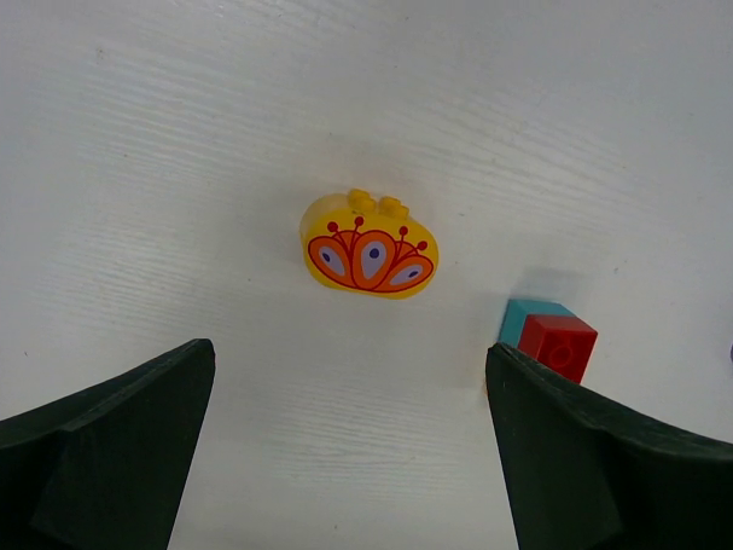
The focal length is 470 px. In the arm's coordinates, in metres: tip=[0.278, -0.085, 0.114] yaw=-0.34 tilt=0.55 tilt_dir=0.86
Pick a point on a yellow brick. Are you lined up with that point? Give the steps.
Yellow brick: at (368, 248)
Where the gripper would land: (318, 280)
Gap right in the picture ~ 0.023 m
Gap up in the picture ~ 0.014 m
Picture right, in the arm's axes = (cos(yaw), sin(yaw)) = (cos(-0.34), sin(-0.34)) = (0.943, -0.333)
Picture up, in the arm's axes = (-sin(yaw), cos(yaw)) = (0.333, 0.943)
Move = gap right * picture right + gap up * picture up = 0.023 * (0.943, -0.333) + 0.014 * (0.333, 0.943) = (0.026, 0.006) m
Target = tip + move = (0.278, -0.085) + (0.026, 0.006) = (0.304, -0.079) m
Distance to move = sqrt(0.026**2 + 0.006**2) = 0.027 m
Lined up (within 0.02 m)? 0.027 >= 0.02, so no
